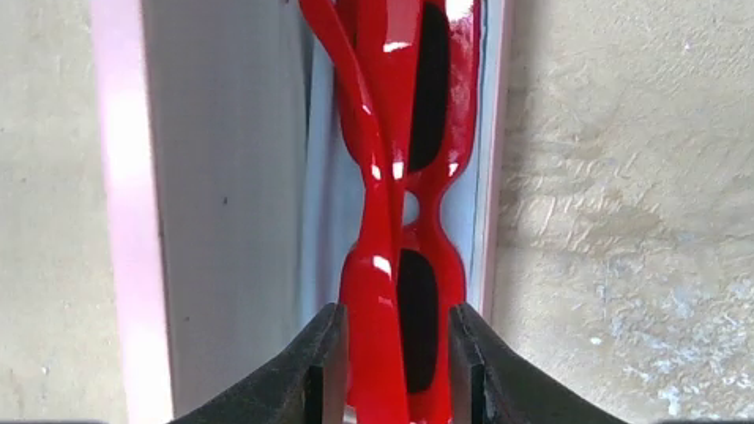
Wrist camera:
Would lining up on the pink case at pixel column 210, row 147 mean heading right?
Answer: No
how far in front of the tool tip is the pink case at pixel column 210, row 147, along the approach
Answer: ~40 millimeters
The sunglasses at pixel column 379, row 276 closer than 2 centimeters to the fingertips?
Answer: No
